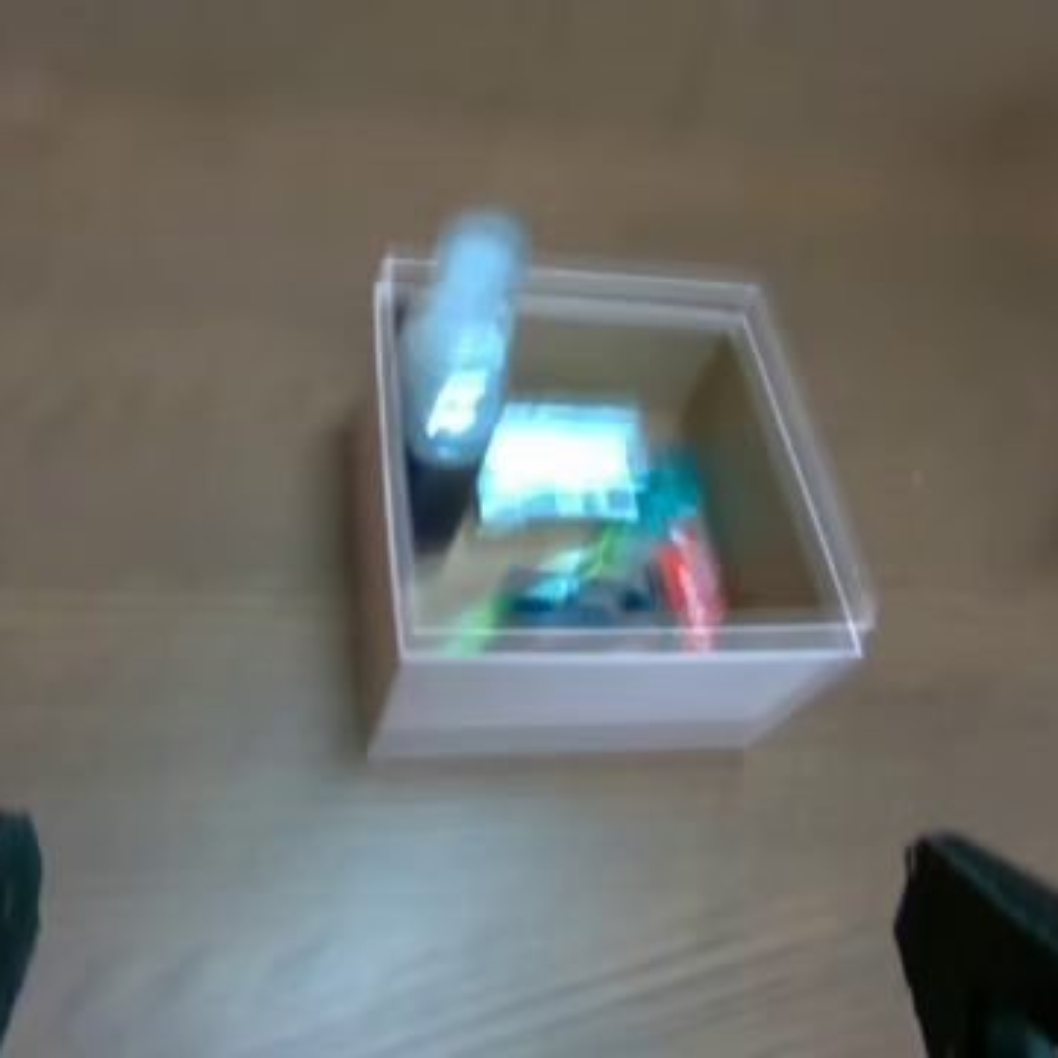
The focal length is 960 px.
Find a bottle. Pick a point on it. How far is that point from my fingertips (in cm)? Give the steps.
Where the fingertips would meet: pixel (456, 870), depth ≈ 9.5 cm
Bottle: pixel (456, 333), depth ≈ 36.7 cm
Ahead = object depth - fingertip depth = 36.7 - 9.5 = 27.2 cm
Right of the fingertips ≈ -0.2 cm
Down from the fingertips ≈ -11.0 cm
Straight-line distance = √(ahead² + right² + down²) = √(27.2² + (-0.2)² + (-11.0)²) = 29.3 cm
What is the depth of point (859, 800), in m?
0.451
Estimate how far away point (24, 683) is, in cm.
39.8
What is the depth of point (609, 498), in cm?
48.3
